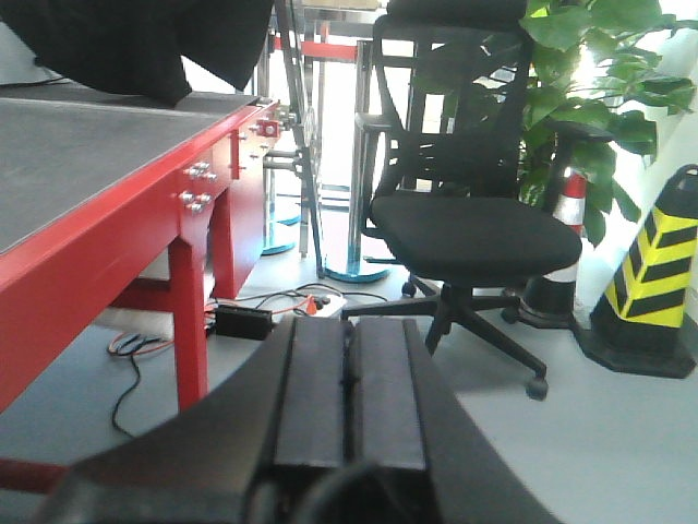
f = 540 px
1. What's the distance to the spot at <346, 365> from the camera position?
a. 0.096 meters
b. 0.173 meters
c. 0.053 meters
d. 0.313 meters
a
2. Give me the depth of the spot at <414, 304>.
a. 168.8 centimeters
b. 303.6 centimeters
a
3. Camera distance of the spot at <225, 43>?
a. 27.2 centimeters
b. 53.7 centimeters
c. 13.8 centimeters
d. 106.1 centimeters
d
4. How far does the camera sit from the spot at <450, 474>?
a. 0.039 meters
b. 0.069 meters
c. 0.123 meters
b
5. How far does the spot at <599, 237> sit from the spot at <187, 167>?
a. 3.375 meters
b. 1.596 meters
b
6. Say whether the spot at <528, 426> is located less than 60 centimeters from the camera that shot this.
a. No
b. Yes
a
